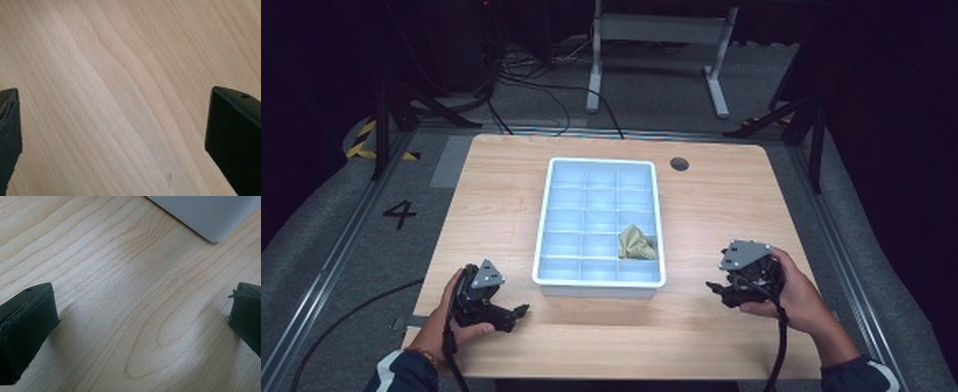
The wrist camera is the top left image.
Q: Order the point at column 247, row 6 and the point at column 113, row 174 by distance to the camera: which is closest?
A: point at column 113, row 174
Q: Is the point at column 242, row 41 or is the point at column 86, row 161 the farther one from the camera?
A: point at column 242, row 41
Q: Can you tell how far the point at column 41, row 143 is from the camera in millimetres?
A: 172
Q: Give me the range from the camera to the point at column 139, row 24. (in millimetres)
A: 216
Q: Checking: how far is the point at column 93, row 110 from my camera right now in millimetres?
A: 188
Q: I'm wondering how far the point at column 247, row 6 is from the point at column 41, row 143. (in millimetres)
A: 207
